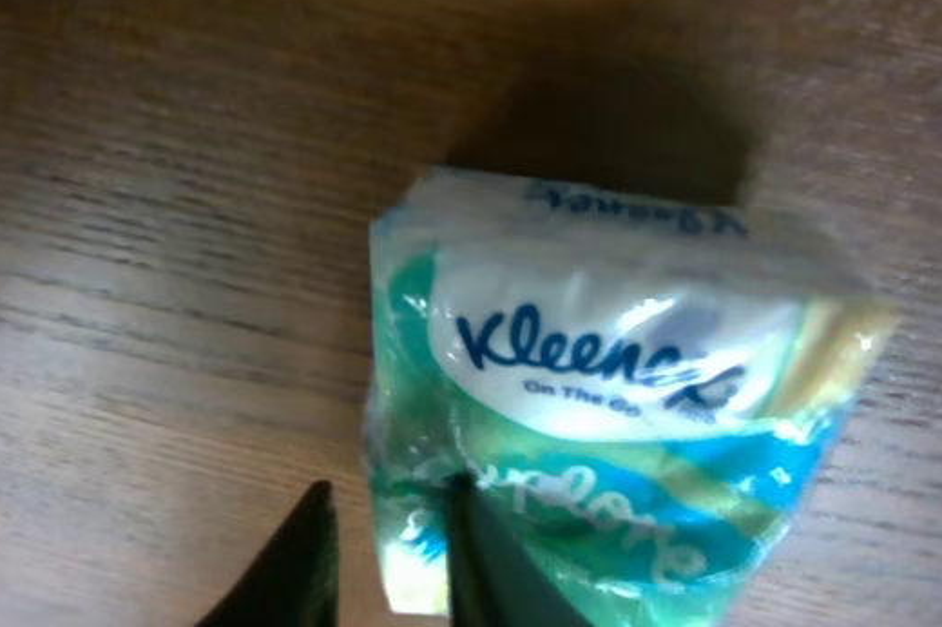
For alignment with the Kleenex pack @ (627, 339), the direction of travel is right.
In the camera picture, the jaws need to travel toward the Kleenex pack by going up.
